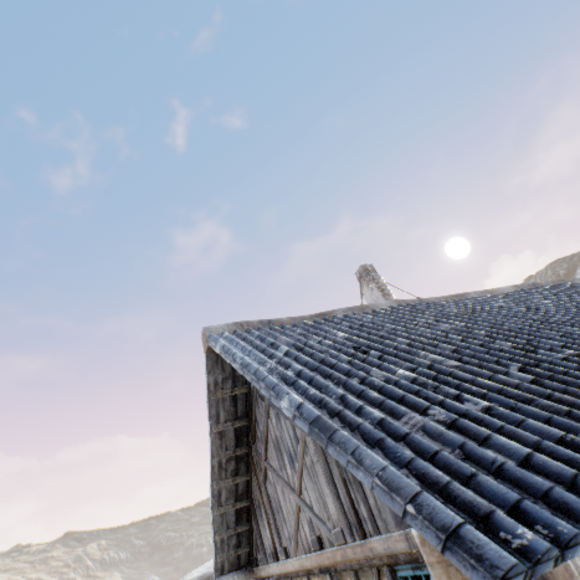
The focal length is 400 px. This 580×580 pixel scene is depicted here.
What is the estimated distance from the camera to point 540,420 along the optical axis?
9.28 feet

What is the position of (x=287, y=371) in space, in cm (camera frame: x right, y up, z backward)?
(-4, -83, -405)

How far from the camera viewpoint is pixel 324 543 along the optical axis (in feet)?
14.6

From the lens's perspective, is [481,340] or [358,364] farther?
[481,340]

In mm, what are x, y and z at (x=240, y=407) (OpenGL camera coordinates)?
(-799, -1843, -6257)

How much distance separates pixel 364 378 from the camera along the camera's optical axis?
363 centimetres

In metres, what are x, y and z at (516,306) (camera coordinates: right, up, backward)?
(3.52, -0.26, -6.66)

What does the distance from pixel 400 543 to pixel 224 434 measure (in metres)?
3.62

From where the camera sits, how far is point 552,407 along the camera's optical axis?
2.96 meters

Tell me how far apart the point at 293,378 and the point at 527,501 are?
6.55ft

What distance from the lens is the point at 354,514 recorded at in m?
3.74

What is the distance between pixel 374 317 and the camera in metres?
6.23

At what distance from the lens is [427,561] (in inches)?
77.7

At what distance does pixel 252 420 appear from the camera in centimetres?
617

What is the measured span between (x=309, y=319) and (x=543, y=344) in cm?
301

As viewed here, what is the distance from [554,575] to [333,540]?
219 cm

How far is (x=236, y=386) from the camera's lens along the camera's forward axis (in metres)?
6.14

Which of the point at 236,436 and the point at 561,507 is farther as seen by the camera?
the point at 236,436

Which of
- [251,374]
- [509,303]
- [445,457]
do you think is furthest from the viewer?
[509,303]

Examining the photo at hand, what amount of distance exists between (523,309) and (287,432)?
4.03 m

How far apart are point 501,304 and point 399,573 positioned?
4.57m

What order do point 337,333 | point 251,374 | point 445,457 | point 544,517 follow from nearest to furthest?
point 544,517
point 445,457
point 251,374
point 337,333
